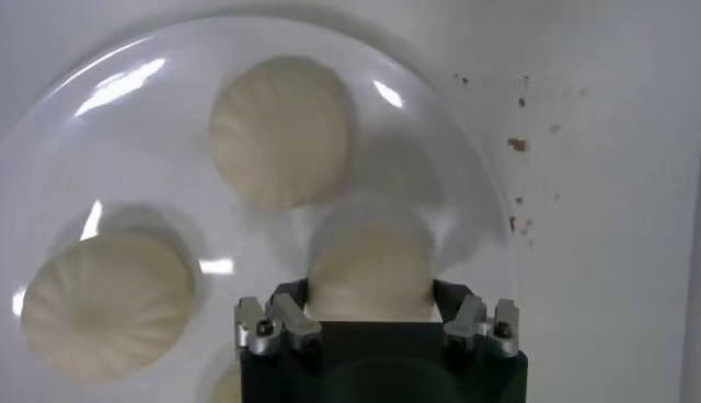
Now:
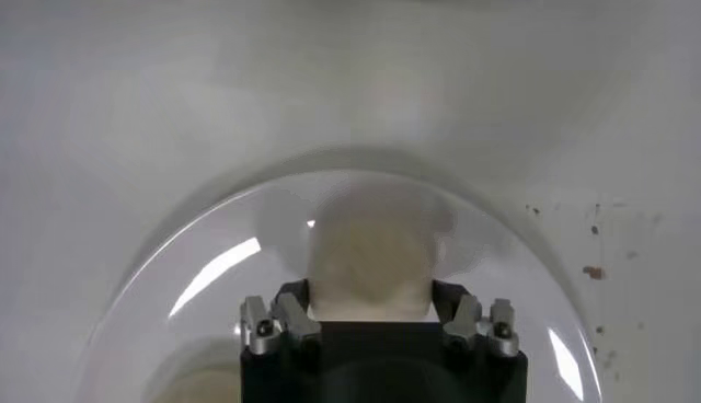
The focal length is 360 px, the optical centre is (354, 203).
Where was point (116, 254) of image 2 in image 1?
[1, 116]
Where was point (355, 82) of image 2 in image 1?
out of view
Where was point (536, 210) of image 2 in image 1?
[465, 80]
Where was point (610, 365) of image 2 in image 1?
[526, 232]
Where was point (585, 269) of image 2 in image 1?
[509, 142]
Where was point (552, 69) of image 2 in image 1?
out of view
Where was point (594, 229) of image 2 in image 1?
[521, 101]
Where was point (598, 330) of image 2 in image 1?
[518, 200]
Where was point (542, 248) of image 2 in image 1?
[469, 119]
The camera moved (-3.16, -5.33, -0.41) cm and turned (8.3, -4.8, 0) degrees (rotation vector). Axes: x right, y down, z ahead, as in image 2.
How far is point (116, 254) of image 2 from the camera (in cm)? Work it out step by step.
Match in image 1: (1, 116)
Lens distortion: small
Without the rotation = (1, 116) rotated by (-8.3, 4.8, 0) degrees = (63, 174)
Parallax in y = 174 - 254 = -80 px
Pixels from centre = 174 - 203 = -29 px
Depth = (focal length * move down - pixels from centre * move ahead) / parallax = (360 * (-5.33) - (-29) * (-0.41)) / (-80) = (-1918.8 - 11.89) / (-80) = -1930.69 / (-80) = 24.1 cm
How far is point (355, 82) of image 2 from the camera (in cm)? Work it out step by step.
Match in image 1: out of view, so can't triangulate
Estimated depth ~ 25.5 cm
